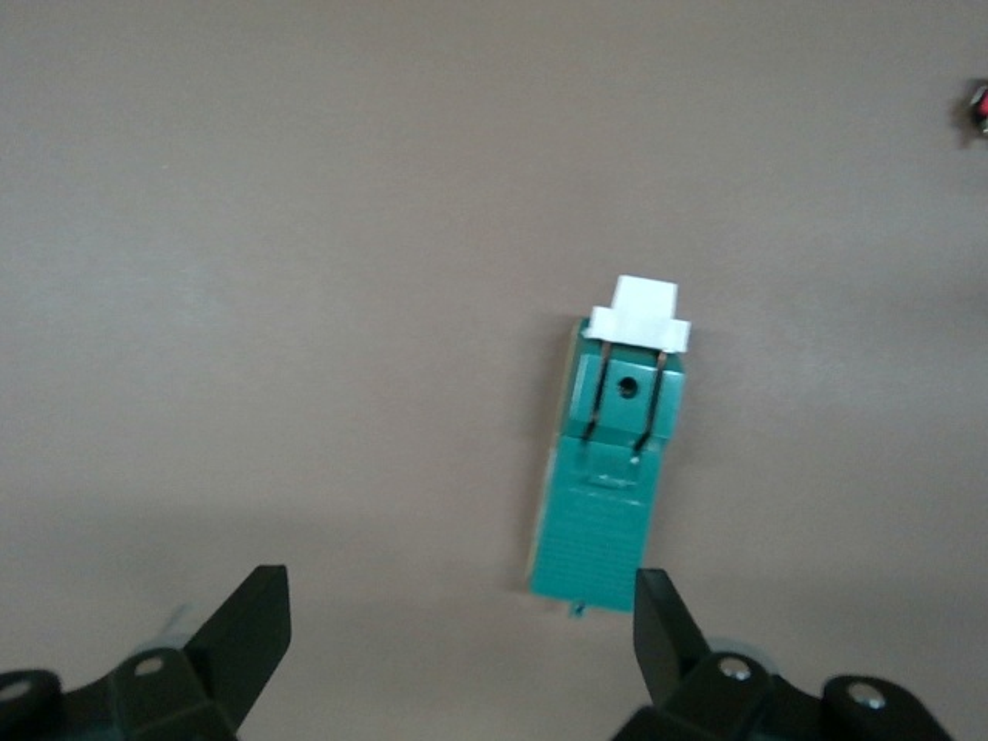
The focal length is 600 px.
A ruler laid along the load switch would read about 153 mm.
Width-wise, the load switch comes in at 42 mm.
